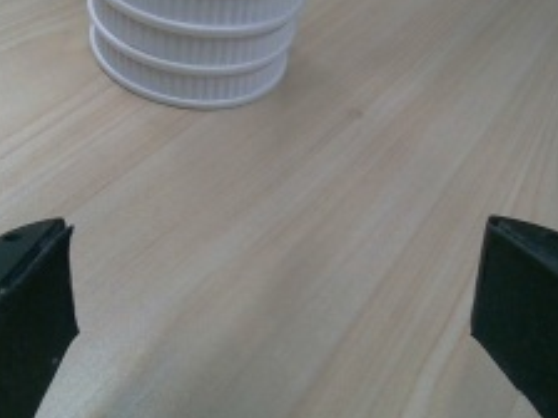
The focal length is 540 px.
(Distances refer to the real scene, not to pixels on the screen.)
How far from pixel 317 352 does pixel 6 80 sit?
0.141 m

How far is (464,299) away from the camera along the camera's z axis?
168 millimetres

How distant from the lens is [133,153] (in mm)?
176

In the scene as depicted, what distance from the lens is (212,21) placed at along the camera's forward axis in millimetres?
169

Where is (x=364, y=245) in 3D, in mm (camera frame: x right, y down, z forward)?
(26, 11, 173)

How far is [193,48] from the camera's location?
17.5cm

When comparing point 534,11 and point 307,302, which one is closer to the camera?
point 307,302

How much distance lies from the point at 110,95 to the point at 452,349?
139 millimetres

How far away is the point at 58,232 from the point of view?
0.294 feet

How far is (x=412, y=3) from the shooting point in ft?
0.916

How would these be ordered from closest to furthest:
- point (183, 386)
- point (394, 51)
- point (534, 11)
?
1. point (183, 386)
2. point (394, 51)
3. point (534, 11)

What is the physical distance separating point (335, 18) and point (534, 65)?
96mm

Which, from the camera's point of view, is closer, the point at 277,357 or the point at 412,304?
the point at 277,357

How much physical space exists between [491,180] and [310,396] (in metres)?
0.114

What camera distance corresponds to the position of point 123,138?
179mm

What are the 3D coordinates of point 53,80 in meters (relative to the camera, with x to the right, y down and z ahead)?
(-0.082, -0.046, 0.188)

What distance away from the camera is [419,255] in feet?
0.577

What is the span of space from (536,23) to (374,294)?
207mm

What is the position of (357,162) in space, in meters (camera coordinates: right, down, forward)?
(0.027, -0.016, 0.197)

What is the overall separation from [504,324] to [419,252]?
0.085 metres

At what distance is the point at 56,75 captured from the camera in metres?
0.190

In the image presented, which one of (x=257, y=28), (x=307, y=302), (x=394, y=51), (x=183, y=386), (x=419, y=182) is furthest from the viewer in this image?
(x=394, y=51)

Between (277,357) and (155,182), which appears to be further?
(155,182)
